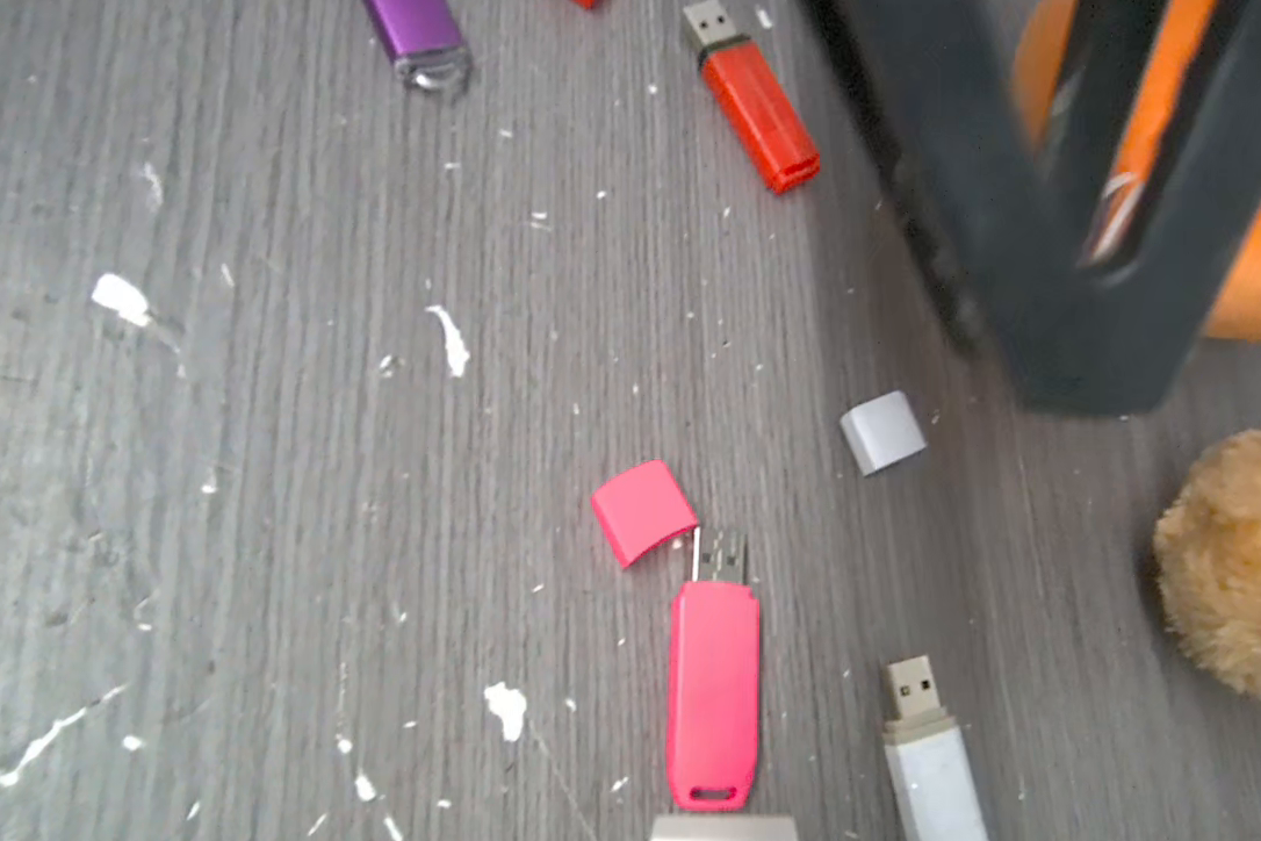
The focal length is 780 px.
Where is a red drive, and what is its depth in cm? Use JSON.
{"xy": [759, 107], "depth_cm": 21.2}
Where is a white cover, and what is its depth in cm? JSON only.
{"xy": [881, 431], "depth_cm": 20.0}
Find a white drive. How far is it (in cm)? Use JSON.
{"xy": [937, 793], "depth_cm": 17.9}
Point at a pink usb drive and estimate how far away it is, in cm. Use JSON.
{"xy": [714, 698], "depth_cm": 16.4}
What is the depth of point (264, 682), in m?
0.145
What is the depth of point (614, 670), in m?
0.168
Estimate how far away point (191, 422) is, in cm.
15.2
